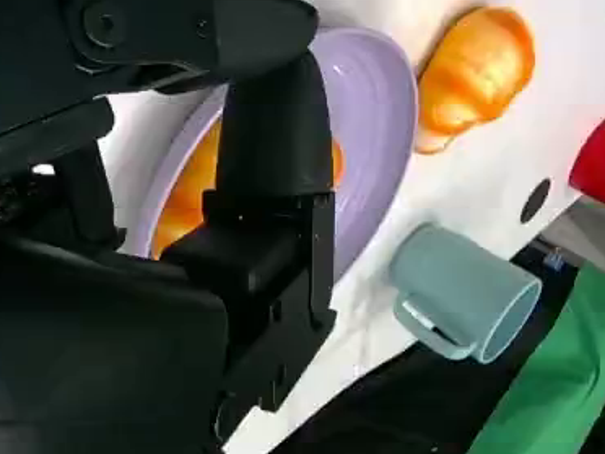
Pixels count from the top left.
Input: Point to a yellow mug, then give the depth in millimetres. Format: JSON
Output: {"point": null, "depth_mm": null}
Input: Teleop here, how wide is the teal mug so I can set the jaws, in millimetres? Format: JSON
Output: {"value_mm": 113}
